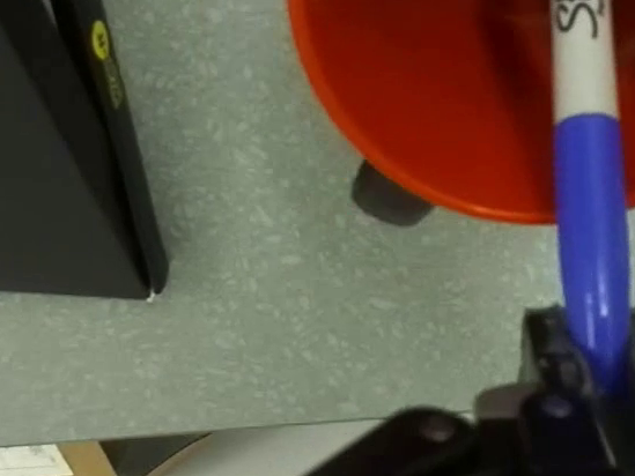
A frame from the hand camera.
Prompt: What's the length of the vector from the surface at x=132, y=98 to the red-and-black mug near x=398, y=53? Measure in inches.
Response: About 4.3 in

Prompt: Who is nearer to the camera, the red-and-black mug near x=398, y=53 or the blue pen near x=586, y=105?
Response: The blue pen

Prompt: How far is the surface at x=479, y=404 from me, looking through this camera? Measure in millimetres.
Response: About 137 mm

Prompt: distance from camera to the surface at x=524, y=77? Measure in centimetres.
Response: About 20.7 cm

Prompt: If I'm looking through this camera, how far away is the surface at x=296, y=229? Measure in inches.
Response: About 11.5 in

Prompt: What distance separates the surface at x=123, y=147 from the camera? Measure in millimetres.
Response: About 265 mm

